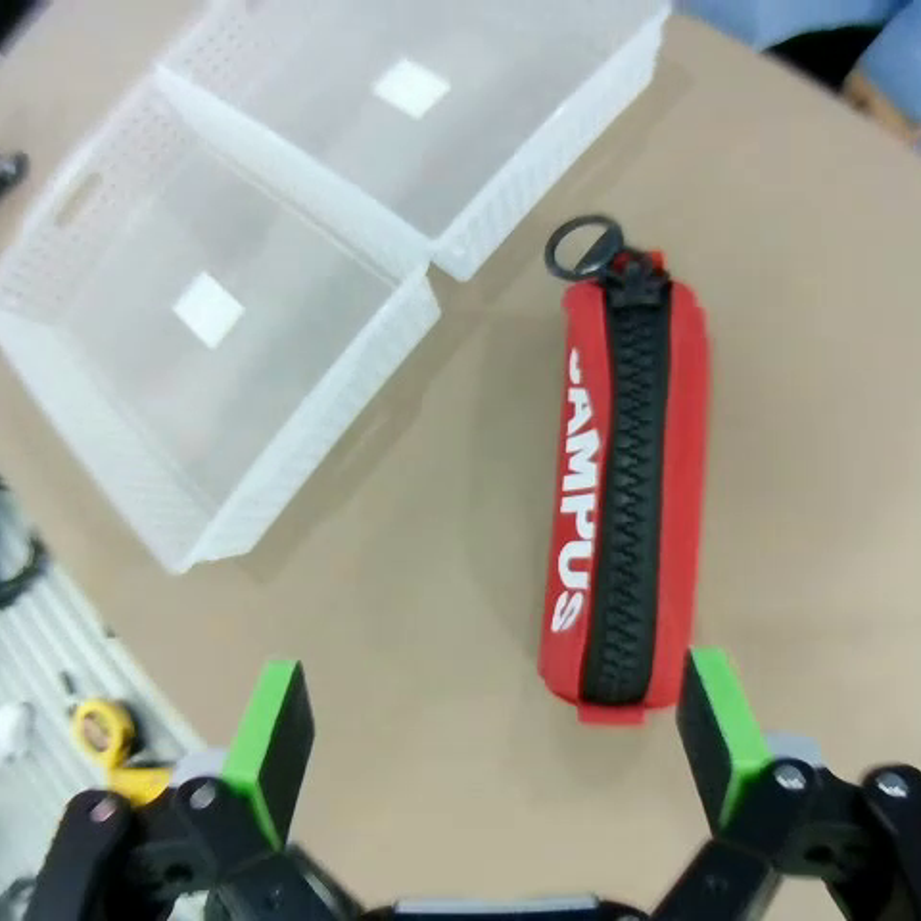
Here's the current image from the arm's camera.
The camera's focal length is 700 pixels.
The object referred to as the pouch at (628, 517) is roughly 22.0cm long.
